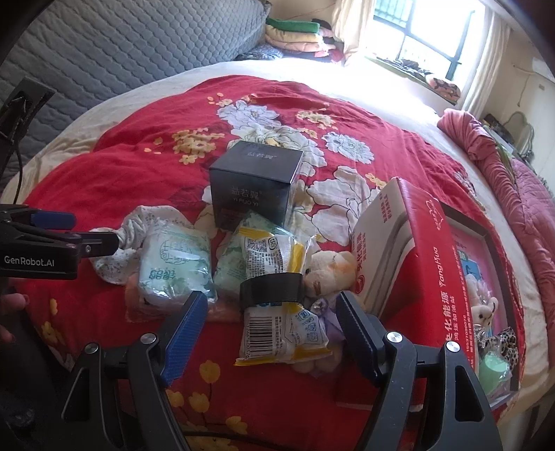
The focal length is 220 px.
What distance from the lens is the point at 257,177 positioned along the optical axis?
174mm

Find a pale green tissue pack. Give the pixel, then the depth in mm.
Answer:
(174, 262), 135 mm

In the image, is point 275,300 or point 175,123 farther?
point 175,123

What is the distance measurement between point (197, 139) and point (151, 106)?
19.8 centimetres

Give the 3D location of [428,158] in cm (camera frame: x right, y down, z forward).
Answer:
(37.3, -17.1, 42.1)

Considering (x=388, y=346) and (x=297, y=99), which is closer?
(x=388, y=346)

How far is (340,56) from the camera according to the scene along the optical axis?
5.728ft

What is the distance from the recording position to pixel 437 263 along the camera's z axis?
113 millimetres

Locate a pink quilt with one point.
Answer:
(506, 178)

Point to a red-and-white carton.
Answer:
(417, 262)

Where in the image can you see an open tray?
(488,277)

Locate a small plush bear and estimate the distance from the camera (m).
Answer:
(330, 270), 0.158 m

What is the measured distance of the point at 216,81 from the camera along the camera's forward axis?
0.499 m

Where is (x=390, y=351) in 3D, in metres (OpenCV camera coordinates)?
(0.044, 0.048, 0.065)

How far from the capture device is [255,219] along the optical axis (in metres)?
0.188

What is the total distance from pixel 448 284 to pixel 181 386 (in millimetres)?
197

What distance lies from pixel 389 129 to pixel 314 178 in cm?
40.9

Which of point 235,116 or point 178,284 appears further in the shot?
point 235,116

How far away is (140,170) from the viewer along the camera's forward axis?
0.789 feet

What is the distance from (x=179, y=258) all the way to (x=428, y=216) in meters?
0.193

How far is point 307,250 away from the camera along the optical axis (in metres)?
0.152

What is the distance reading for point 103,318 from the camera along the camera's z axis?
0.124 m

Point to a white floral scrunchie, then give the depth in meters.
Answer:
(138, 221), 0.177 meters
